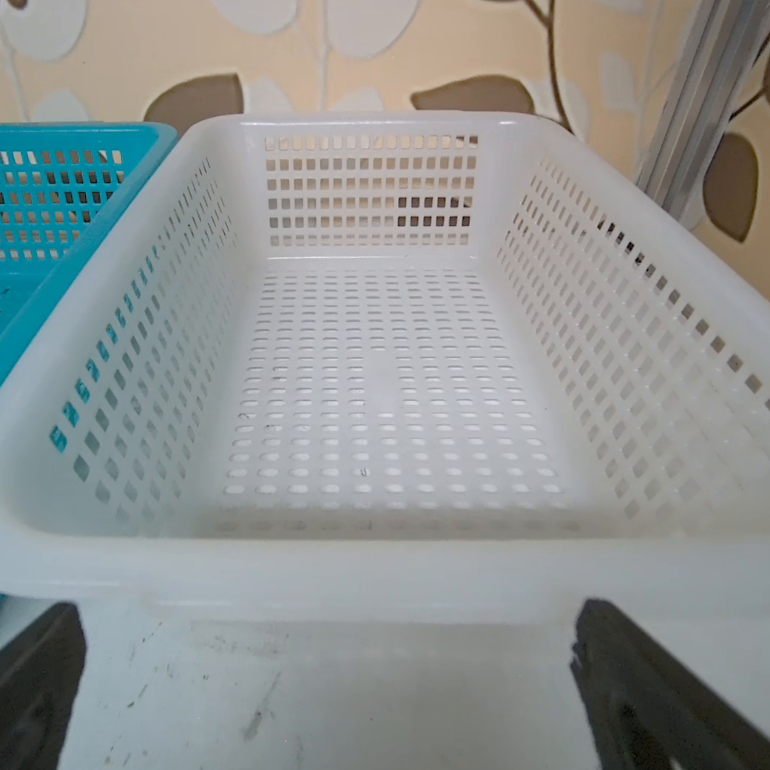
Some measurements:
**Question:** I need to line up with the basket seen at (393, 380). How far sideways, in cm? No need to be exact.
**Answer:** right by 4 centimeters

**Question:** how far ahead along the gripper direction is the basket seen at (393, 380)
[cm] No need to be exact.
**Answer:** about 21 centimeters

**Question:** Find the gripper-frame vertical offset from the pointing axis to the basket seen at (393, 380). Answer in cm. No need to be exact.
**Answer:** down by 7 centimeters

